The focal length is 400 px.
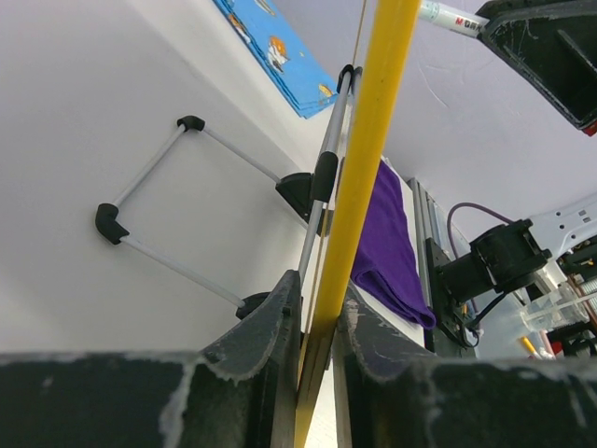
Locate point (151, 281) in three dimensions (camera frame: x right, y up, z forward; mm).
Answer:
(-86, -34, 242)

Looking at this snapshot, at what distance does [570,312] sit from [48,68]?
104.3 cm

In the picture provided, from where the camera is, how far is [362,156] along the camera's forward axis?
0.08 meters

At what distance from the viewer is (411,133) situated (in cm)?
79.6

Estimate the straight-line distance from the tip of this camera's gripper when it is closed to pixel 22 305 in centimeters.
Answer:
13.6

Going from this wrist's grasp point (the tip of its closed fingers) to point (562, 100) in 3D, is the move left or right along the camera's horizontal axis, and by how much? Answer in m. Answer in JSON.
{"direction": "right", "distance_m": 0.139}

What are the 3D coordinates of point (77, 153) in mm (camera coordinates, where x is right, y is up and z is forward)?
(-133, 43, 251)

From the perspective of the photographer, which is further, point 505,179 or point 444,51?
point 505,179

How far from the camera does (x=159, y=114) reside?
0.33 m

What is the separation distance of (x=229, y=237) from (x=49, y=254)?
0.13 metres

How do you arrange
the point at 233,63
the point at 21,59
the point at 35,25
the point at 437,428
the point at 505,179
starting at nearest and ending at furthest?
the point at 437,428 < the point at 21,59 < the point at 35,25 < the point at 233,63 < the point at 505,179

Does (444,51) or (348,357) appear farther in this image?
(444,51)

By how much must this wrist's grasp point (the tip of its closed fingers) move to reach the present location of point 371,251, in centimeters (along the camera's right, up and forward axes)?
(7.6, -1.2, 29.7)

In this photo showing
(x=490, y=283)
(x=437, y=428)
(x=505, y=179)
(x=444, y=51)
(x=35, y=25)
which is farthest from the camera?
(x=505, y=179)

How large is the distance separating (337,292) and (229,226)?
0.23 m

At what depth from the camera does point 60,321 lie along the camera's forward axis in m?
0.19

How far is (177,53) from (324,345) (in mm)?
375

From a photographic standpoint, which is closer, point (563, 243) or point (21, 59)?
point (21, 59)

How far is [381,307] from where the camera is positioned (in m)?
0.44

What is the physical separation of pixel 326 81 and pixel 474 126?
31.2 cm

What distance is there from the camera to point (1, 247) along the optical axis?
19.2 centimetres

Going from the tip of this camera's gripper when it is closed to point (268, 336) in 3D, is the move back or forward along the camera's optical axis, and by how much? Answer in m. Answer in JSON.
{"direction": "back", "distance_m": 0.064}

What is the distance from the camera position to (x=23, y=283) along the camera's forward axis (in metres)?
0.19

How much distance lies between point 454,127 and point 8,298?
765mm

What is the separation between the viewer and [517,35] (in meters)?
0.19

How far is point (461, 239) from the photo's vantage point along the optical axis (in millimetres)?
880

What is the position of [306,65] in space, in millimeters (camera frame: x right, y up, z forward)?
(13, 251, 639)
